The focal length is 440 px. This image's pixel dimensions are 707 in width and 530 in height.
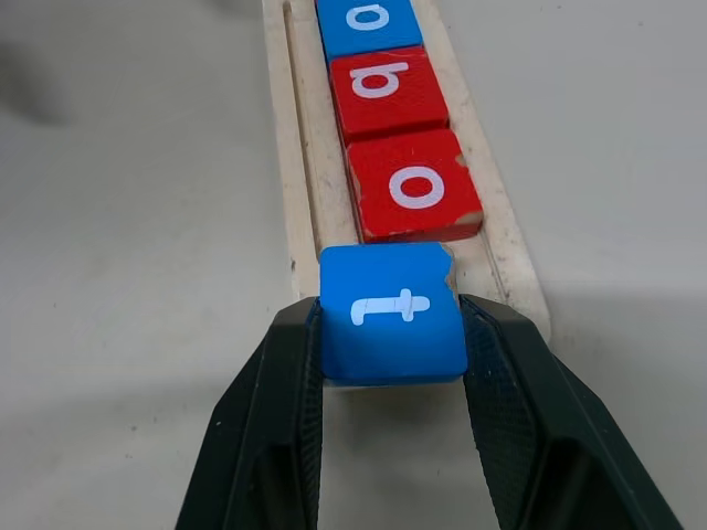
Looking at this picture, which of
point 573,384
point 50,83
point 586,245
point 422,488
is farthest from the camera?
point 50,83

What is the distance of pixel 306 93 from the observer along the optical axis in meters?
0.14

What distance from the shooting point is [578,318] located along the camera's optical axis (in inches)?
4.38

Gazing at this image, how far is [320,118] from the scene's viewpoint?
0.446ft

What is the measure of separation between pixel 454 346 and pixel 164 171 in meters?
0.10

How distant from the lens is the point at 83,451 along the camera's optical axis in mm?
104

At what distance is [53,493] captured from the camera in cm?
10.0

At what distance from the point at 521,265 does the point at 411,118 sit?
0.05 metres

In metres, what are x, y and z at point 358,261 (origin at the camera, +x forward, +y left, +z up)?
(0.097, -0.002, 0.000)

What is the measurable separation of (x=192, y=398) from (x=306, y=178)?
0.07m

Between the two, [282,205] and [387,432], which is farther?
[282,205]

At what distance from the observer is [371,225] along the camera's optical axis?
11.2 cm

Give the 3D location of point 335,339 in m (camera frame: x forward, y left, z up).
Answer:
(0.089, 0.003, -0.016)

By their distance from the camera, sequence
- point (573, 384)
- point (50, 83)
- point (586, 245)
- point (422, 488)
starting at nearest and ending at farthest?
point (573, 384), point (422, 488), point (586, 245), point (50, 83)

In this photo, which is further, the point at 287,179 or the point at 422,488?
the point at 287,179

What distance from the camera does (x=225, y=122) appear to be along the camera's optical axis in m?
0.14

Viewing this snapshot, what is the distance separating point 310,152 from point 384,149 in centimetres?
2.5

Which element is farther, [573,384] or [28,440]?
[28,440]

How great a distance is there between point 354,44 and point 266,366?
113 mm

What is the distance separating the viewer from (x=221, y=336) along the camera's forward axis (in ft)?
0.38

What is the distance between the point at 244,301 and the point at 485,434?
6.9 cm

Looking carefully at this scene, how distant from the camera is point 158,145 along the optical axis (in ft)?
0.46

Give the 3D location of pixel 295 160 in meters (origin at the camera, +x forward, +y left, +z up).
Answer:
(0.131, 0.016, 0.031)
